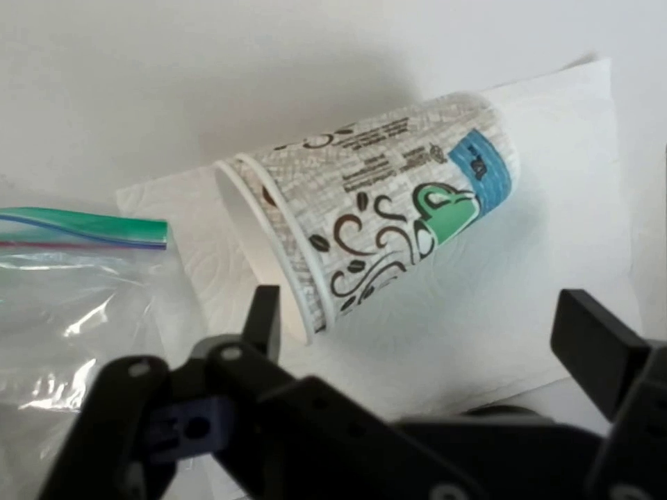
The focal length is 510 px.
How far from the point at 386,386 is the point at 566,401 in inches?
5.06

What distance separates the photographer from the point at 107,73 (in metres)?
0.236

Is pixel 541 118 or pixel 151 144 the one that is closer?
pixel 151 144

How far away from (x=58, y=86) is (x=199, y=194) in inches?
3.12

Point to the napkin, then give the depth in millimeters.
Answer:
(574, 229), 315 millimeters

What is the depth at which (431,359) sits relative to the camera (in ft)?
1.009

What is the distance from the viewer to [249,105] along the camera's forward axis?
10.02 inches

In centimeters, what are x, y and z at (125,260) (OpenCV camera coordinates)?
(-10.3, 0.5, 25.0)

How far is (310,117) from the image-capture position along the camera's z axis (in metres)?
0.263

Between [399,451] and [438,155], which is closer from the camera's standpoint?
[399,451]

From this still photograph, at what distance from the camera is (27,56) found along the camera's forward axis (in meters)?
0.227

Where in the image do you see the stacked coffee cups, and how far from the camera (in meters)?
[385, 208], 0.202 meters

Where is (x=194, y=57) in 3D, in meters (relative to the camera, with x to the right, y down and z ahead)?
(-0.067, -0.093, 0.244)

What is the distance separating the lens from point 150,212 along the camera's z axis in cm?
25.1

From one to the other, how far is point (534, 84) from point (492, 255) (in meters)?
0.099

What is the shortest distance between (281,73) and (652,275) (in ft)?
0.880

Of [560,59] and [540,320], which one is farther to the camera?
[540,320]

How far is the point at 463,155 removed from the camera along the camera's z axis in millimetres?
218

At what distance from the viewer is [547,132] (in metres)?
0.297
